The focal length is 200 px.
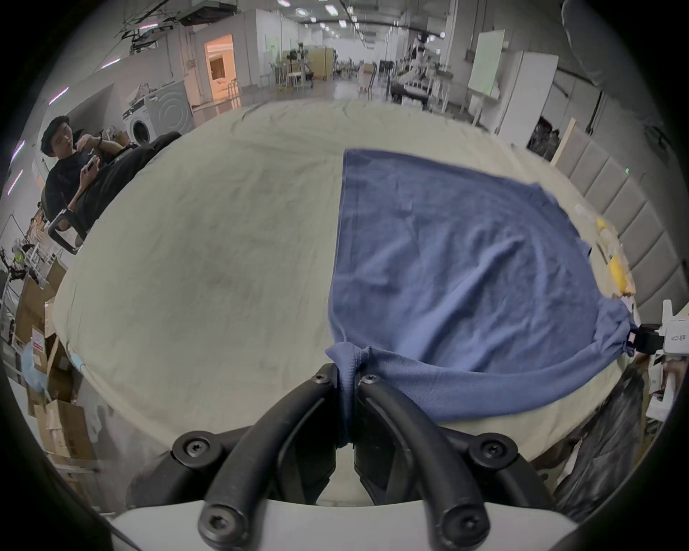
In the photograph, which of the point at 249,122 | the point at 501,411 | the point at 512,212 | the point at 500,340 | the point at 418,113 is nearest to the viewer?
the point at 501,411

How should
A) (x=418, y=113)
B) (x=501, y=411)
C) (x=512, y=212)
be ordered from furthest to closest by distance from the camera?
(x=418, y=113) > (x=512, y=212) > (x=501, y=411)

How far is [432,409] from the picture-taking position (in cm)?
12.7

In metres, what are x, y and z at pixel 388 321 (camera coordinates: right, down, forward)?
(0.040, 0.042, 0.182)

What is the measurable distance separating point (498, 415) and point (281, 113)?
2.943 ft

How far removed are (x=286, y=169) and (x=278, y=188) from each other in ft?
0.20

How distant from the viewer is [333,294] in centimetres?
19.4

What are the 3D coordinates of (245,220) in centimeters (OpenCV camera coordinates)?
(-13.1, -7.5, 24.6)

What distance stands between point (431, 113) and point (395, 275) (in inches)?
36.87

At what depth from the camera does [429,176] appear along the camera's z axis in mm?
319

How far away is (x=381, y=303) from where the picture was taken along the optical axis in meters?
0.19

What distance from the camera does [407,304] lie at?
19.1 centimetres

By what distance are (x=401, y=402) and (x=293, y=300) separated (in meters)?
0.14

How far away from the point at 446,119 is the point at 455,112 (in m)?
4.13

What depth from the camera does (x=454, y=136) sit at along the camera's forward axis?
0.51 metres

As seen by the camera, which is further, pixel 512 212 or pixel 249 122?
pixel 249 122

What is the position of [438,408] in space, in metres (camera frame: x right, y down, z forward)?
(0.073, 0.103, 0.127)

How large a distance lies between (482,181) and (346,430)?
0.48 m

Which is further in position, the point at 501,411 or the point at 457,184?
the point at 457,184

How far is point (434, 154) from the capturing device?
1.276 feet

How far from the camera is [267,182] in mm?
294

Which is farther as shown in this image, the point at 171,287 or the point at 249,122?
the point at 249,122

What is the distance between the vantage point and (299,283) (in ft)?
0.66
